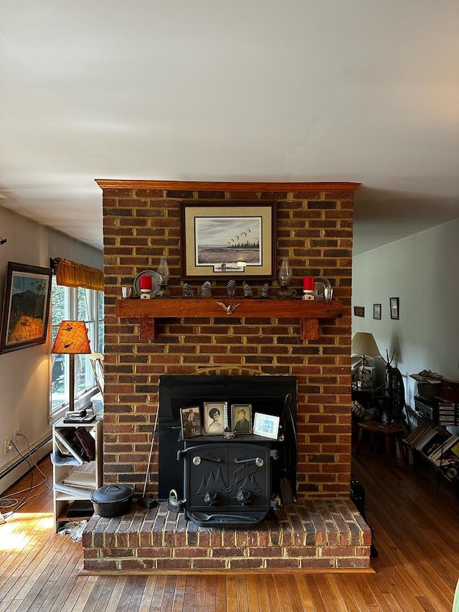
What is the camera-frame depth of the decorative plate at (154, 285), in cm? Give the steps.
Edge pixels: (133, 283), (160, 283)
True size across the line of sight ≈ 18.0 cm
Apparent size = 160 − 133 = 27 px
Focal length ≈ 450 px
Distance from the camera = focal length × true size ÷ apparent size = 450 × 18.0 ÷ 27 = 300.0 cm
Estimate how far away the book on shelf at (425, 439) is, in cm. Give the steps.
Edge pixels: (414, 448), (434, 427)
True size across the line of sight ≈ 26.9 cm
Apparent size = √((434 − 414)² + (448 − 427)²) = 29 px
Distance from the camera = focal length × true size ÷ apparent size = 450 × 26.9 ÷ 29 = 417.4 cm
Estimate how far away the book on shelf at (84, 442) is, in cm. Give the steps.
Edge pixels: (80, 427), (93, 461)
True size across the line of sight ≈ 25.9 cm
Apparent size = √((93 − 80)² + (461 − 427)²) = 36 px
Distance from the camera = focal length × true size ÷ apparent size = 450 × 25.9 ÷ 36 = 323.8 cm
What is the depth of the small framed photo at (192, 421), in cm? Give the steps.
Edge pixels: (189, 407), (189, 438)
True size across the line of sight ≈ 19.9 cm
Apparent size = 438 − 407 = 31 px
Distance from the camera = focal length × true size ÷ apparent size = 450 × 19.9 ÷ 31 = 288.9 cm
